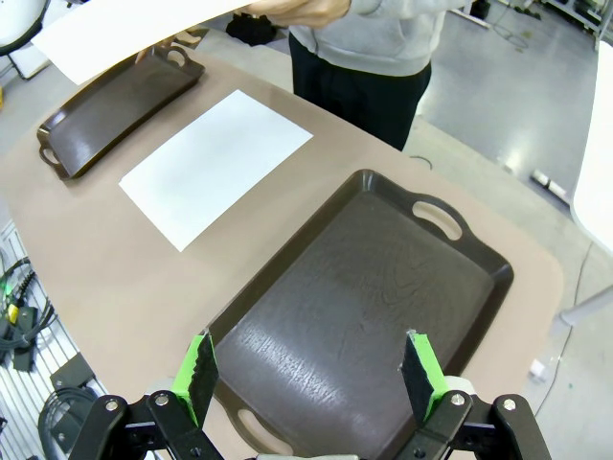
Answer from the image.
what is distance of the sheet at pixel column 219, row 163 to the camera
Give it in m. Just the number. 0.58
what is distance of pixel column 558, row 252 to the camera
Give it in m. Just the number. 1.46
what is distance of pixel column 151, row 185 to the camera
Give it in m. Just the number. 0.56
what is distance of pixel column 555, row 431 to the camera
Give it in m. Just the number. 1.07
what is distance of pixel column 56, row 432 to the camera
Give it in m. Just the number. 0.47
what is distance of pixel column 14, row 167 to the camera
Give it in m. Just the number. 0.62
